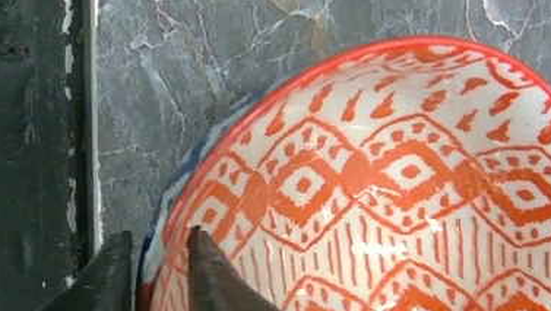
what is distance of point column 502, row 216 to the camera
Give it in centimetres. Use a full sentence.
=> Point column 502, row 216 is at a depth of 17.4cm.
Kindly provide the distance between point column 328, row 91 and point column 502, row 216. Give it in centimetres. Use a full sentence.
=> Point column 328, row 91 and point column 502, row 216 are 5.8cm apart.
Estimate how far from the lens point column 67, row 189 is. Give it in centimetres. Use a full sentence.
=> Looking through the camera, point column 67, row 189 is about 15.8cm away.
How far into the scene is point column 122, row 304, counting from the camera? Give it in centimetres. Use a full sentence.
=> Seen from the camera, point column 122, row 304 lies at a depth of 10.5cm.
How far does point column 122, row 304 sit from point column 67, row 189? Give it in centimetres. Use a full sentence.
=> The Euclidean distance from point column 67, row 189 to point column 122, row 304 measures 6.3cm.
Find the depth of point column 328, row 91. Give it in centimetres. Use a full sentence.
=> The camera sees point column 328, row 91 at a depth of 15.4cm.
Compute the depth of point column 319, row 254 in camera coordinates. Give it in centimetres. Use a full sentence.
=> Point column 319, row 254 lies at roughly 18.0cm from the camera.
